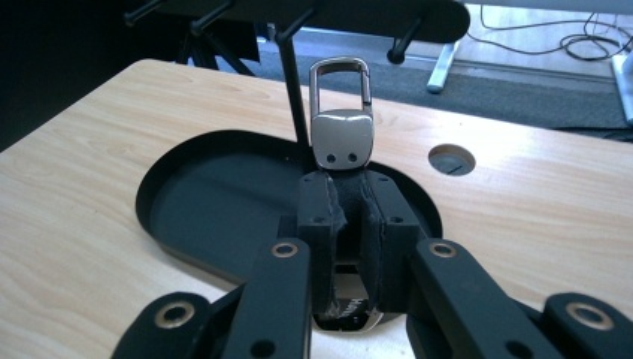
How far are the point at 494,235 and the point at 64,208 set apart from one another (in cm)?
44.3

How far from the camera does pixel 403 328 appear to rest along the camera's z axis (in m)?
0.246

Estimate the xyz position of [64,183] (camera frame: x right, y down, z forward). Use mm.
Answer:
(-298, 5, 382)

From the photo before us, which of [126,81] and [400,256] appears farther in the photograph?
[126,81]

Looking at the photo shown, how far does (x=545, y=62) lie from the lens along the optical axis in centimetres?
159.4

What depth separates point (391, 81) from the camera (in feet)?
5.248

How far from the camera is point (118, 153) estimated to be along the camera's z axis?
40.9cm

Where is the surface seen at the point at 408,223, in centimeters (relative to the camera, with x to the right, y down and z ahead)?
(2.2, 1.0, 7.6)

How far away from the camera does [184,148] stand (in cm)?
36.6

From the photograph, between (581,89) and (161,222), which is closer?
(161,222)

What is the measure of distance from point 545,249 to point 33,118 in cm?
128.7

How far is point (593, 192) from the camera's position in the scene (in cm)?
31.4

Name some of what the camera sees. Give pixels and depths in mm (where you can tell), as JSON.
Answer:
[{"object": "rack", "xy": [299, 15], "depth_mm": 206}, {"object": "upright keyring", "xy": [342, 112]}, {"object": "peg", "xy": [400, 48], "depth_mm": 158}, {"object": "tray", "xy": [179, 217], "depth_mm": 333}]

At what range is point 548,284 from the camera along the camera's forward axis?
25.9cm

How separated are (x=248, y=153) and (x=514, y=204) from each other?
286mm

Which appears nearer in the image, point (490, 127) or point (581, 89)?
point (490, 127)

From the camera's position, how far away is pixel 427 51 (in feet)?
5.746

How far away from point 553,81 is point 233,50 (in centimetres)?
148.8
